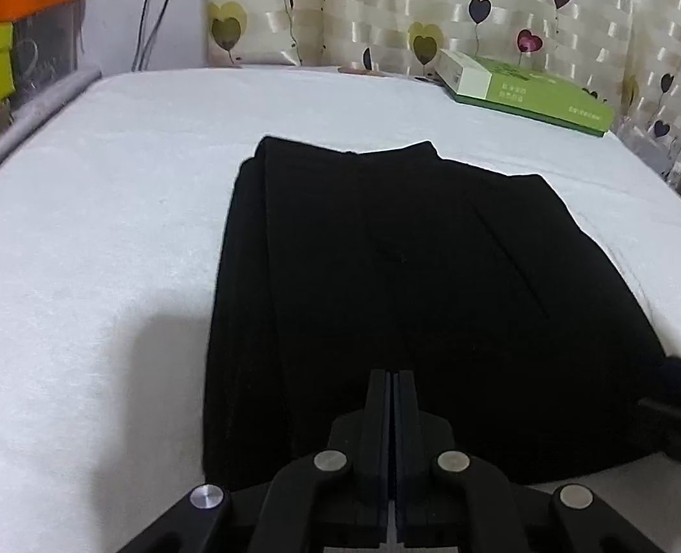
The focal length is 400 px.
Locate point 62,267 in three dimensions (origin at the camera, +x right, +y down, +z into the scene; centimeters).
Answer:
(-15.5, -0.5, 18.1)

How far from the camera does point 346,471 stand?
0.074 m

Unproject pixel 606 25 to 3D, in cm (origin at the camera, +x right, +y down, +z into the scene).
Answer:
(47.3, -47.5, 49.9)

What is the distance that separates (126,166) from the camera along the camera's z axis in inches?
10.11

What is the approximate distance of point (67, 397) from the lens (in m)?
0.131

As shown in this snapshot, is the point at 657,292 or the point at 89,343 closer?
the point at 89,343

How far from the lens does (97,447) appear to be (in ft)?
0.390

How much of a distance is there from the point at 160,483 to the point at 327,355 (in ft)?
0.258

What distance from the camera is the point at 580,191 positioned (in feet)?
1.005

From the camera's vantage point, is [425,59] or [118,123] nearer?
[118,123]

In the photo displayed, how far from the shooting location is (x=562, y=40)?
536 millimetres

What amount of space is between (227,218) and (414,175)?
118 mm

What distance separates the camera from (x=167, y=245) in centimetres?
20.1

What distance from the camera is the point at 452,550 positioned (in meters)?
0.106

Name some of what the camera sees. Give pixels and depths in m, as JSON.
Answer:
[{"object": "white bed cover", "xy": [71, 249], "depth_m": 0.191}, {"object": "black pants", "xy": [394, 280], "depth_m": 0.179}]

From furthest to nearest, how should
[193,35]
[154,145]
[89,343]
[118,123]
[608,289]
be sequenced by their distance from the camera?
1. [193,35]
2. [118,123]
3. [154,145]
4. [608,289]
5. [89,343]

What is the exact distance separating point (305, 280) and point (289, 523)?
12.1 cm

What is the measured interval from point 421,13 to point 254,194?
0.506m
